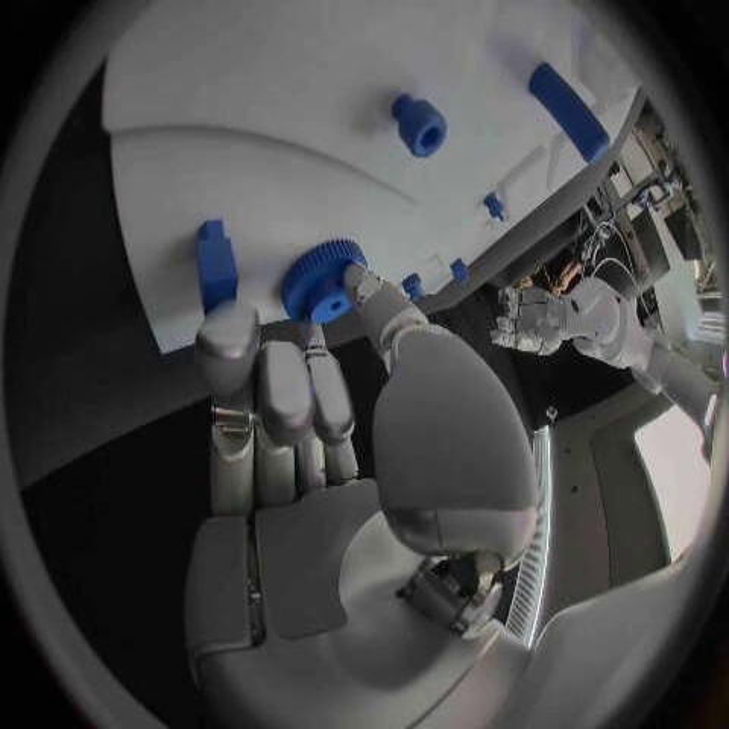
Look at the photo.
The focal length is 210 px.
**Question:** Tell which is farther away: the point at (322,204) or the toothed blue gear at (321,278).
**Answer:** toothed blue gear at (321,278)

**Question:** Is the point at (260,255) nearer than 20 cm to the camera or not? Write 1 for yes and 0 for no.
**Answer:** 1

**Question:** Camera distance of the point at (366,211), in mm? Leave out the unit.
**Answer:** 105

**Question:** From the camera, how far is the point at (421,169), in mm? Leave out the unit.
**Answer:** 90

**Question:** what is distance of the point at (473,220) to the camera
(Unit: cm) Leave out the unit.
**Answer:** 16.9

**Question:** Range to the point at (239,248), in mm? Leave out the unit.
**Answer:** 82

